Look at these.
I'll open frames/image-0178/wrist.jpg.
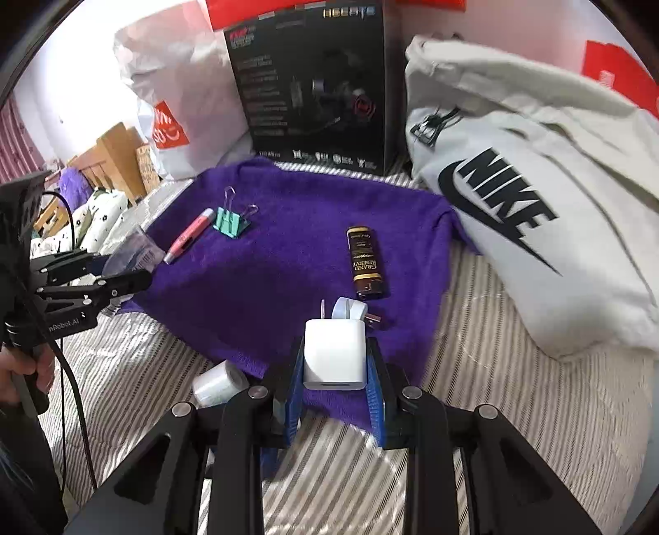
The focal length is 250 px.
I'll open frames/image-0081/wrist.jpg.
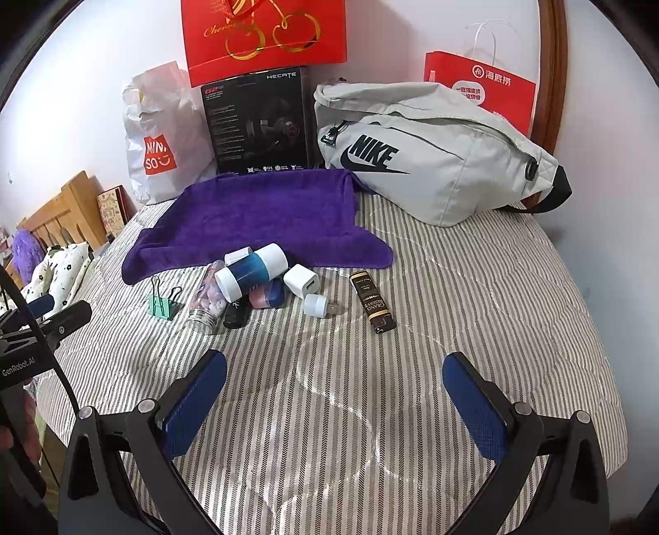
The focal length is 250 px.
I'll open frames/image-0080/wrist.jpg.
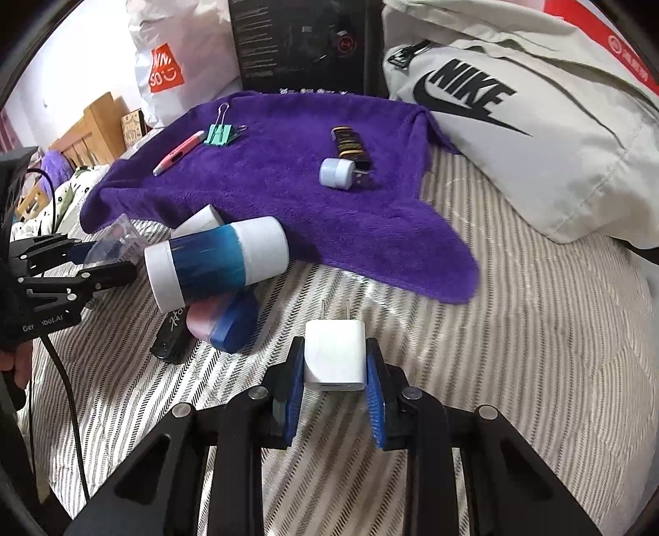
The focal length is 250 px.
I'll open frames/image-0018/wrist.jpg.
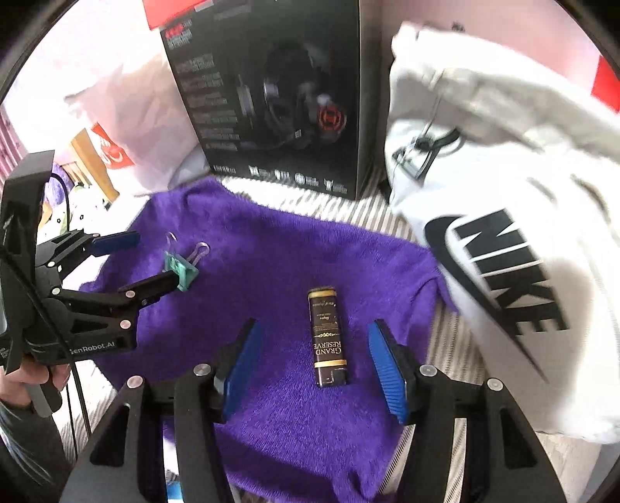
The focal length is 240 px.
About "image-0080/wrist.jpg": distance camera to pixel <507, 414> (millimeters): 103
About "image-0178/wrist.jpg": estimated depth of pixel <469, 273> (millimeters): 220
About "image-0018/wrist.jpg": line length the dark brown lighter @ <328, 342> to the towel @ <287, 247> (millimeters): 95
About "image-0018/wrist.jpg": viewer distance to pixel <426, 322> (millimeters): 147
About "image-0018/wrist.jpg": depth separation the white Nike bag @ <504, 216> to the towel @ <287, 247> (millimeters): 112
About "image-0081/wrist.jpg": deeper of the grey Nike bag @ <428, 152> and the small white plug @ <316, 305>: grey Nike bag
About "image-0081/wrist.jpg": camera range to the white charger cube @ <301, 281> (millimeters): 267
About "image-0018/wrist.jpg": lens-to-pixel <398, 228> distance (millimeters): 233
